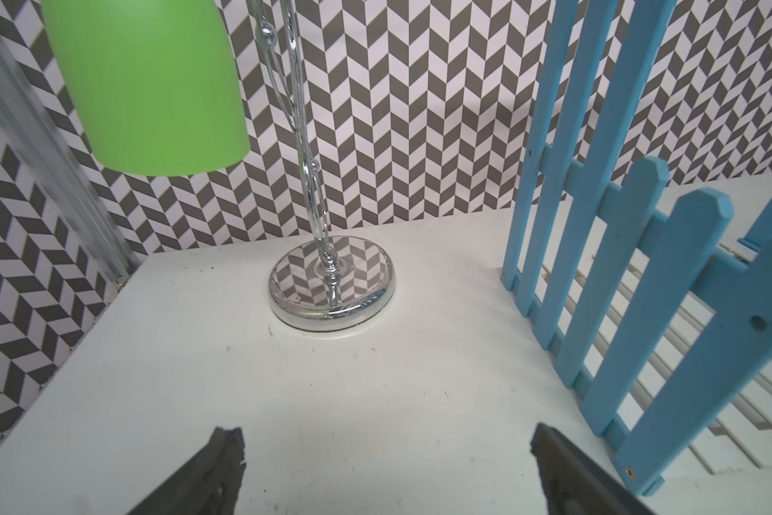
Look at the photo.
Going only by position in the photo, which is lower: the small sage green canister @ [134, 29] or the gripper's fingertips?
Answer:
the gripper's fingertips
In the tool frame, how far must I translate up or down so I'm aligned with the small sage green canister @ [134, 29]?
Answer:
114 millimetres up
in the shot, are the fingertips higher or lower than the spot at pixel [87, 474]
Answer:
higher
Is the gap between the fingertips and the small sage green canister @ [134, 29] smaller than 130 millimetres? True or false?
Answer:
false
